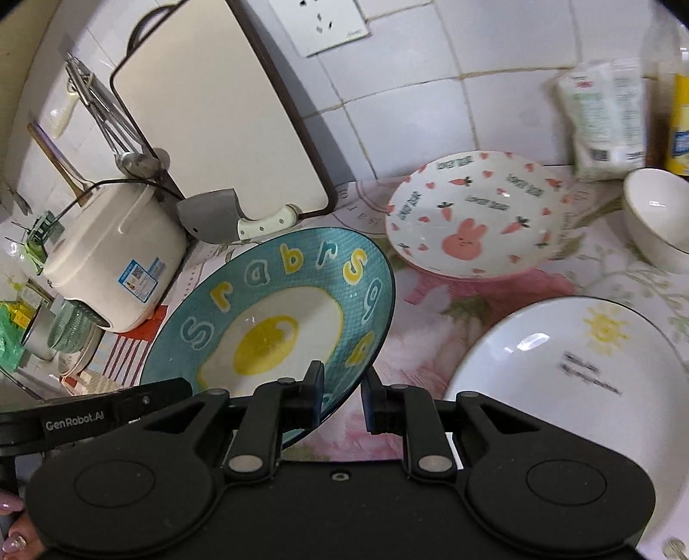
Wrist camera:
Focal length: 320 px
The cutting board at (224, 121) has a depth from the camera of 36.3 centimetres.
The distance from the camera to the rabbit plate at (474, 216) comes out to 31.8 centimetres.
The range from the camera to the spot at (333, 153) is 42.3 centimetres.
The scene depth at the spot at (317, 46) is 28.3 centimetres.
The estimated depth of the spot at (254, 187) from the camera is 44.0 centimetres.
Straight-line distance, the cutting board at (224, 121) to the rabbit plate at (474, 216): 33.7 centimetres.
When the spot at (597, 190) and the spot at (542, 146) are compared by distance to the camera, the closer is the spot at (597, 190).
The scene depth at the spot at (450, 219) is 33.0 centimetres.
